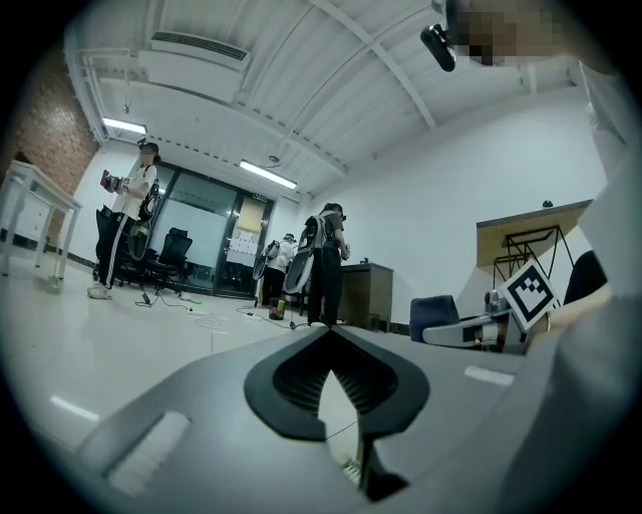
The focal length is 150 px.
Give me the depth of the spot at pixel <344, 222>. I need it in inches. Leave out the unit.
104.0
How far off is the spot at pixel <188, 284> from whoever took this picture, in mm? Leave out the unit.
2468
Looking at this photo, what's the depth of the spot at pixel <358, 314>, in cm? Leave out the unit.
145.3
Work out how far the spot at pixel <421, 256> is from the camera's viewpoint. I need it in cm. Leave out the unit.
150.7
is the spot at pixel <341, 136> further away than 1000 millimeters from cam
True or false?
true
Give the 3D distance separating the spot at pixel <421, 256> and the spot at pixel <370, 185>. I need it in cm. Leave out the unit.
147.3
